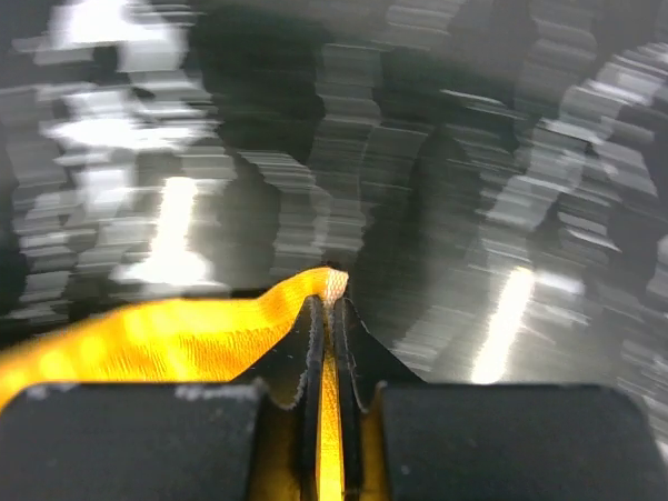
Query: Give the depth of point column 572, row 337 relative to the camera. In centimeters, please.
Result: About 15.8 centimetres.
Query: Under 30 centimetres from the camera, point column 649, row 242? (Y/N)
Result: Y.
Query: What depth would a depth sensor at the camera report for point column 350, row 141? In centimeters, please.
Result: About 14.3 centimetres.
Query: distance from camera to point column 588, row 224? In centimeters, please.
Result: About 14.9 centimetres.
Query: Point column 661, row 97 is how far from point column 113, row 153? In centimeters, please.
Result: About 18.1 centimetres.
